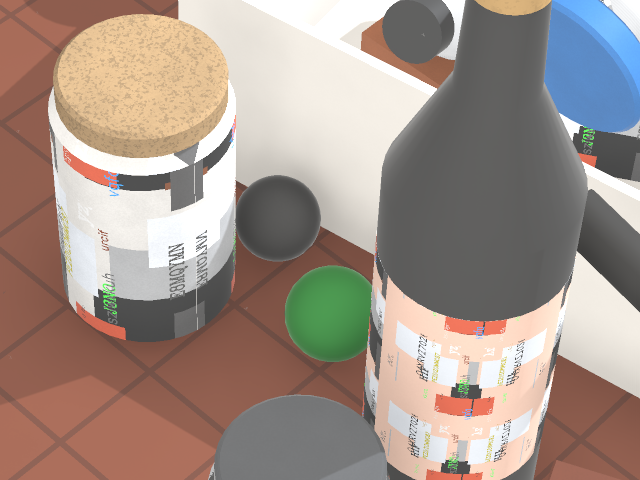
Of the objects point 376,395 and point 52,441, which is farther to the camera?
point 52,441

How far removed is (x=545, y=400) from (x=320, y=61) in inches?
7.21

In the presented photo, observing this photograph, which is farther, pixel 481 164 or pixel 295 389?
pixel 295 389

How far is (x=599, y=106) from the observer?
3.104ft

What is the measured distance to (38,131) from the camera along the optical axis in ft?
3.51

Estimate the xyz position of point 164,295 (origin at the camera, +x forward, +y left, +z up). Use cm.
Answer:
(95.7, 6.8, -2.4)

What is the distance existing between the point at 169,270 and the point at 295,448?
0.14 m

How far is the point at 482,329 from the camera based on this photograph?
32.08 inches

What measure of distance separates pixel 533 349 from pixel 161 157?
175mm

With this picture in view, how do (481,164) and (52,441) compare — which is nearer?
(481,164)

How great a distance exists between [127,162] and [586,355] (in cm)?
23.0

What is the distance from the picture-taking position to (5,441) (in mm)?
951

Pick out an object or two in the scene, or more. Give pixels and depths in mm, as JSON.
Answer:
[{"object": "ball", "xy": [329, 313], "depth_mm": 954}]

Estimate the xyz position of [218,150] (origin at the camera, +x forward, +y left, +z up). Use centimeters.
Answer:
(91.0, 4.2, 3.7)

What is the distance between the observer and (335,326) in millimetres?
954

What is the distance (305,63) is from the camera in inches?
37.90

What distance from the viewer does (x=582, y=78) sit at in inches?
36.96

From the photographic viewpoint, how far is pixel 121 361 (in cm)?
98.1
